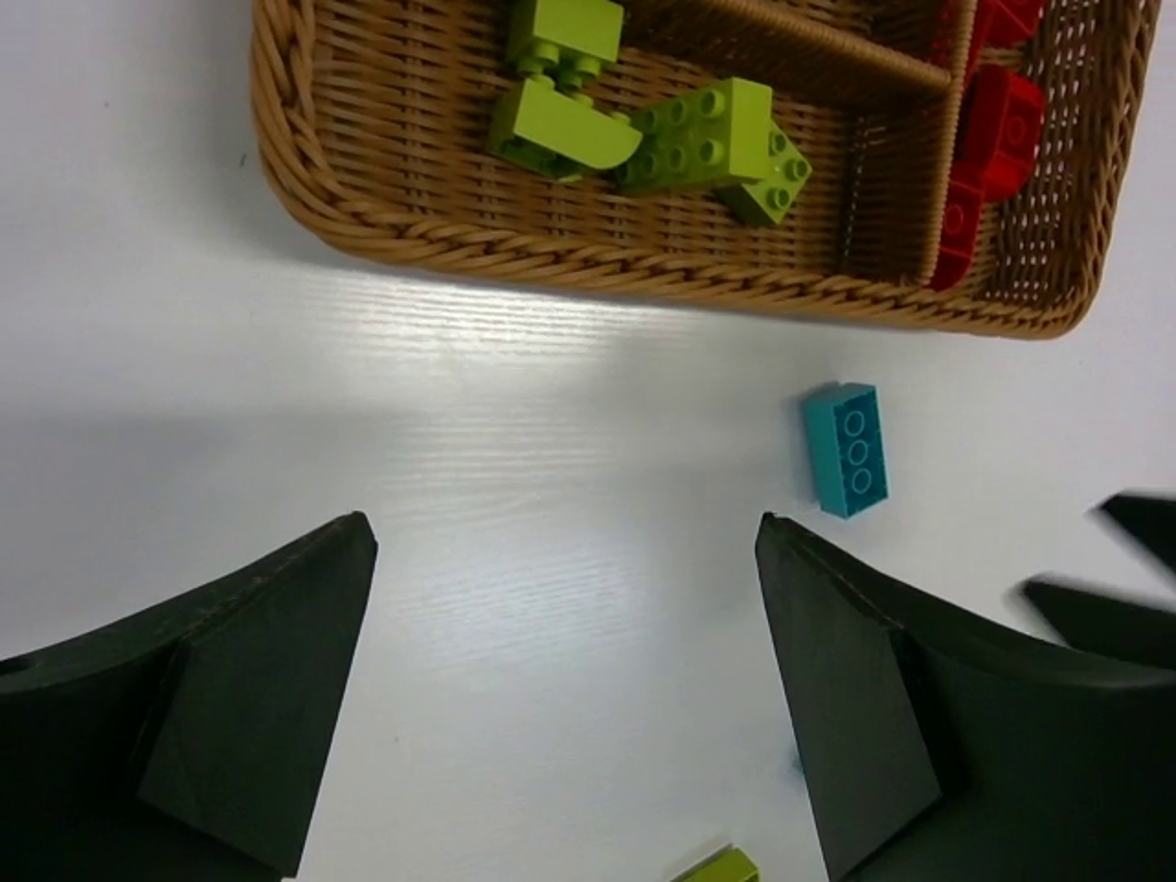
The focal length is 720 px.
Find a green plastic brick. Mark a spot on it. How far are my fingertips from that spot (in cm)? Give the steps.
Where the fingertips would meet: pixel (562, 531), depth ≈ 14.9 cm
Green plastic brick: pixel (704, 142), depth ≈ 24.9 cm
Ahead = object depth − fingertip depth = 24.9 − 14.9 = 10.0 cm
Right of the fingertips ≈ 4.5 cm
Down from the fingertips ≈ -12.2 cm
Distance = √(ahead² + right² + down²) = √(10.0² + 4.5² + (-12.2)²) = 16.4 cm
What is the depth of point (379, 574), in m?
0.291
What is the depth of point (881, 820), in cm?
8.9
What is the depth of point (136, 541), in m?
0.251
